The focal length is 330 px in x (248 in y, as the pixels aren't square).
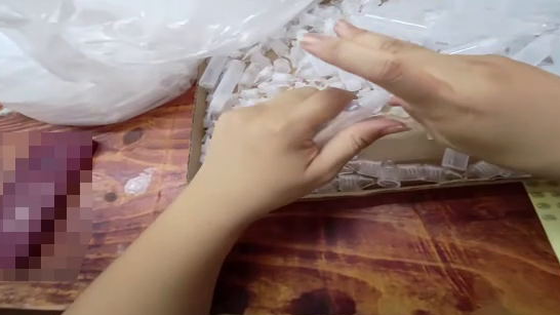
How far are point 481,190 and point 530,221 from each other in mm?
36

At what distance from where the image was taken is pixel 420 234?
263 mm

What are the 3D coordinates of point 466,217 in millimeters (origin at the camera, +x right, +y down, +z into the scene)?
(137, 56, 260)

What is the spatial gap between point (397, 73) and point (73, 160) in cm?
38.0

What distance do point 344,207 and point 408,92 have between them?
169 mm

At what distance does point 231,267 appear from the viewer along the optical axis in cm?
29.6

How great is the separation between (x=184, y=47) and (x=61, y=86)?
0.167m

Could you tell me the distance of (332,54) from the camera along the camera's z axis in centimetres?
14.3

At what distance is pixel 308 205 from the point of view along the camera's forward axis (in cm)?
29.4

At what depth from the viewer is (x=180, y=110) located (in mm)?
361

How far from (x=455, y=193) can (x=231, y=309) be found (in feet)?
0.671

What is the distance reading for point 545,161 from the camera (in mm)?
153

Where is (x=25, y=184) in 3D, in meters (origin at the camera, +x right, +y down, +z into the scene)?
(-0.293, 0.039, 0.393)

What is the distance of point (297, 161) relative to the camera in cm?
18.8

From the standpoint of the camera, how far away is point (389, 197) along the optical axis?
0.279 m

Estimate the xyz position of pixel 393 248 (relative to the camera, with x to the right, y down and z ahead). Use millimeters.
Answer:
(83, 84, 265)

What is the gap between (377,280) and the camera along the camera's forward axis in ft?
0.863
